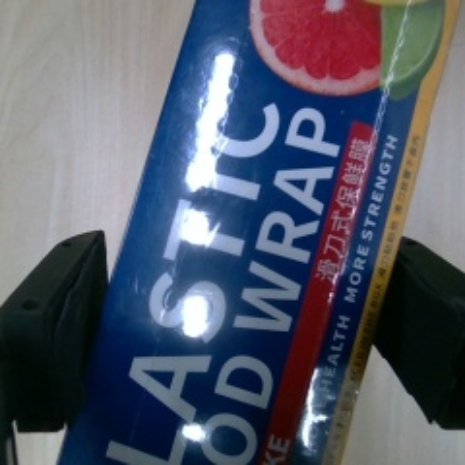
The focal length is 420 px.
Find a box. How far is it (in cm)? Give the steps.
Pixel: (254, 262)
Edge pixels: (135, 199), (390, 268)
Size in pixels = √((390 − 135)² + (268 − 199)²) = 264 px
True size ≈ 4.4 cm
Depth = focal length × true size / size in pixels = 420 × 4.4 / 264 = 7.0 cm
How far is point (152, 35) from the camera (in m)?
0.22
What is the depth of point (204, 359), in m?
0.07
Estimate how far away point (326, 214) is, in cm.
7.8
